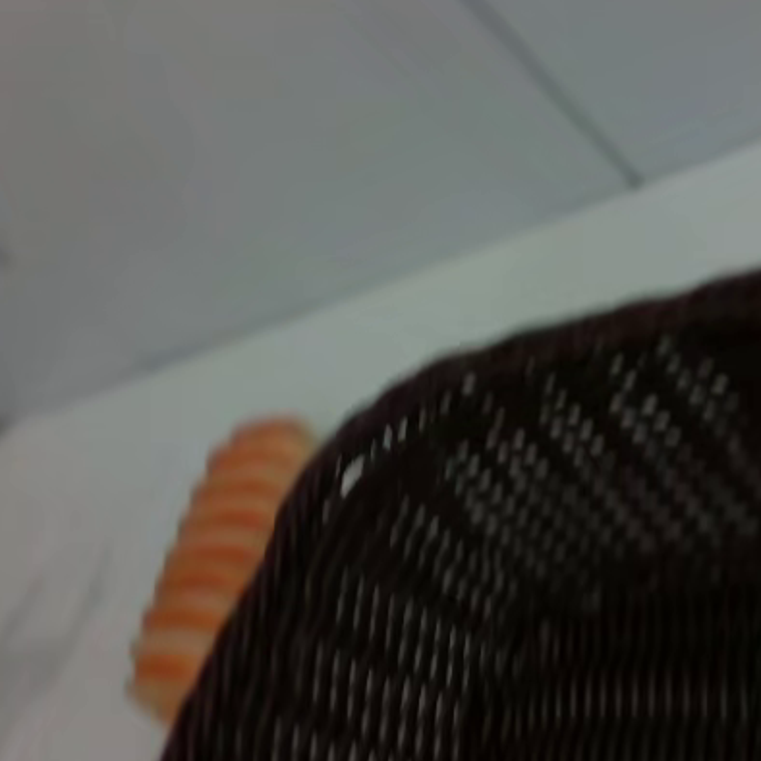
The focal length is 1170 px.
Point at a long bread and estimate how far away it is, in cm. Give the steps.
Position in the image: (219, 549)
Edge pixels: (140, 701), (280, 415)
Apparent size = √((280 − 140)² + (701 − 415)²) = 318 px
Actual size ≈ 14.0 cm
Distance from the camera = focal length × actual size ÷ apparent size = 1170 × 14.0 ÷ 318 = 51.5 cm
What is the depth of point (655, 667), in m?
0.349
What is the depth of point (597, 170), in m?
0.515
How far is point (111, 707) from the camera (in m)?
0.547
